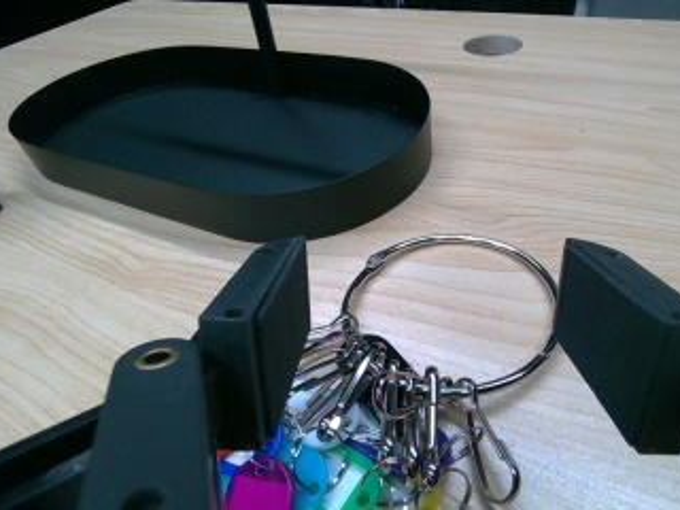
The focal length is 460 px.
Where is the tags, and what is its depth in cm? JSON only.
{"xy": [264, 483], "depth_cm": 12.7}
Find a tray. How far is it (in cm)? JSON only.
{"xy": [264, 213], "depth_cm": 21.5}
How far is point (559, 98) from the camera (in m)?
0.31
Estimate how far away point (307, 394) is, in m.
0.15
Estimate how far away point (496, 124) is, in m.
0.29
